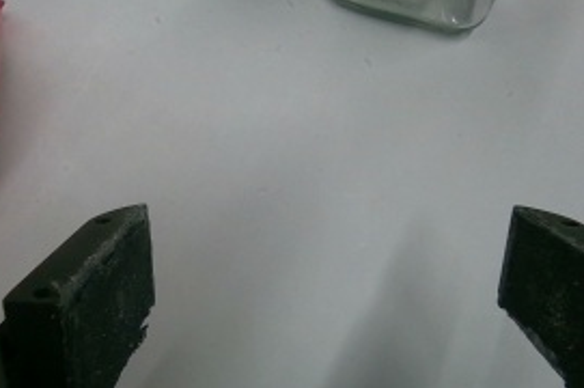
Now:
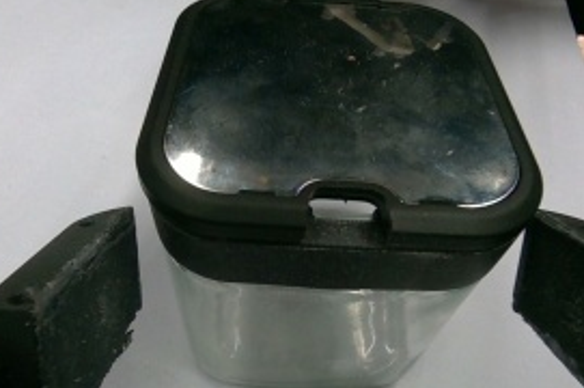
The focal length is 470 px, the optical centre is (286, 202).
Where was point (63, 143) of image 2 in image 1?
out of view
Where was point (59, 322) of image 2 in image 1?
on the gripper
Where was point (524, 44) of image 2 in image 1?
out of view
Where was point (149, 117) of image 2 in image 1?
out of view
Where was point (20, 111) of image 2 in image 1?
out of view
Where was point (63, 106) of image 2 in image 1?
out of view
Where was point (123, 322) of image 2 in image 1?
on the gripper
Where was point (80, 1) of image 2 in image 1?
out of view
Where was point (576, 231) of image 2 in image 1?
on the gripper
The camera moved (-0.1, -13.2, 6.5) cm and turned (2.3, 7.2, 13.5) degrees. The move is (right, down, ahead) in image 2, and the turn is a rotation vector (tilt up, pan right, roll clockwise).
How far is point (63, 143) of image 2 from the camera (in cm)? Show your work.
In image 1: out of view, so can't triangulate
Depth by eye ≈ 20.2 cm
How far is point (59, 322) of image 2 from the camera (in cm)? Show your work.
In image 1: it moves with the camera, so can't triangulate
Depth by eye ≈ 6.6 cm
